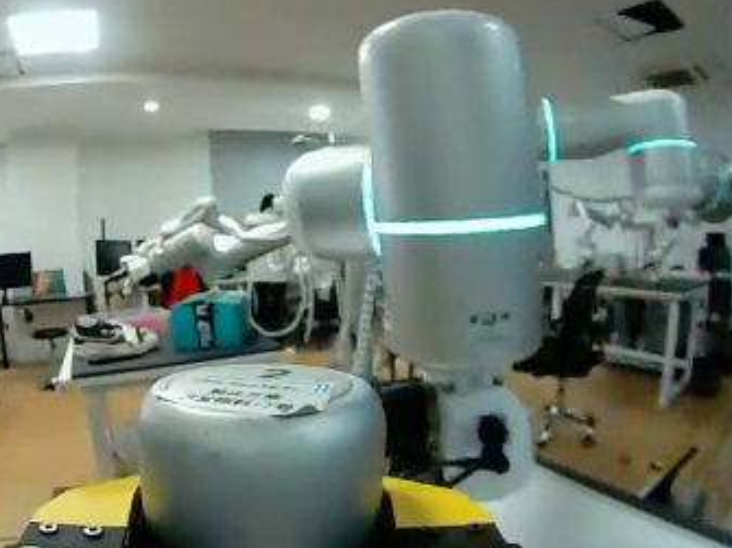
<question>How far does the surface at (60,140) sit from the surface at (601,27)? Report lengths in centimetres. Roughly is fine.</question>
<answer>I'd say 518 centimetres.</answer>
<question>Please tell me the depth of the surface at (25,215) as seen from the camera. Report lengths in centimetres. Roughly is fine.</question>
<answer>Close to 378 centimetres.</answer>
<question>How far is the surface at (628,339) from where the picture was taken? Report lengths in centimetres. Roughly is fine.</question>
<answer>345 centimetres, roughly.</answer>
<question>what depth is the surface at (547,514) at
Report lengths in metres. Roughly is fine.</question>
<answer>Looks like 0.48 metres.</answer>
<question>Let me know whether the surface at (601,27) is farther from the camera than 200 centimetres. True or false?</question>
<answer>True.</answer>
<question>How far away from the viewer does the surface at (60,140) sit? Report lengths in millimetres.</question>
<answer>That's 3959 millimetres.</answer>
